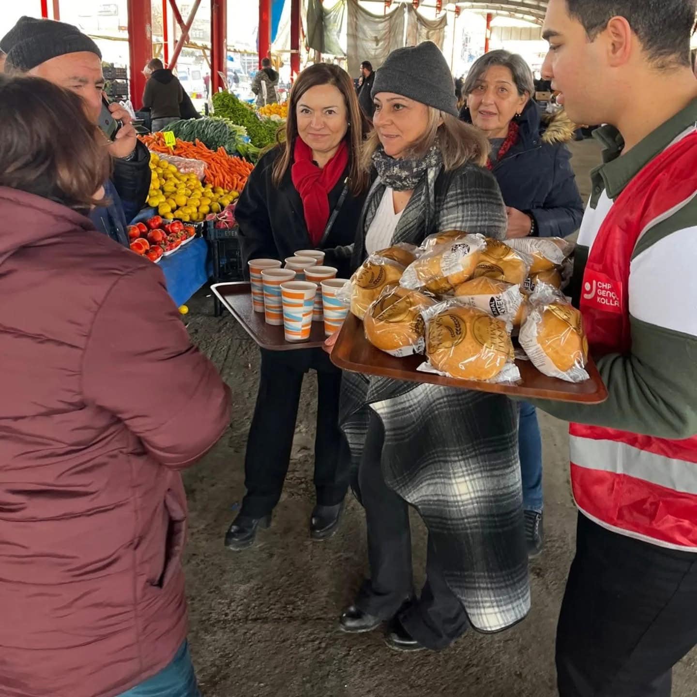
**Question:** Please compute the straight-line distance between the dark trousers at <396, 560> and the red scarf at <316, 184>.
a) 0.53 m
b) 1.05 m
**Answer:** b

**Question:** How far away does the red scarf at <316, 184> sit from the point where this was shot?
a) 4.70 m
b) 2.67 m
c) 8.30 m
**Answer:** b

